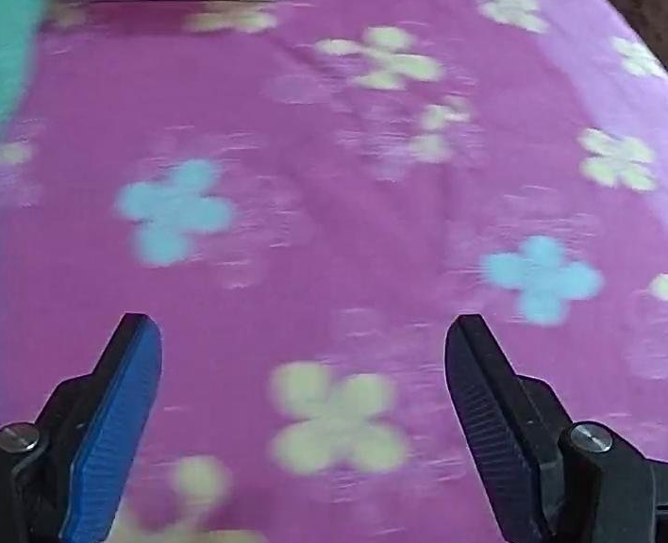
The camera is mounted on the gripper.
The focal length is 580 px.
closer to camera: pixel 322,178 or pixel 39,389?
The closer one is pixel 39,389.
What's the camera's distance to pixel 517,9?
It's about 278 millimeters away.
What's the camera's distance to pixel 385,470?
160 millimeters or so.
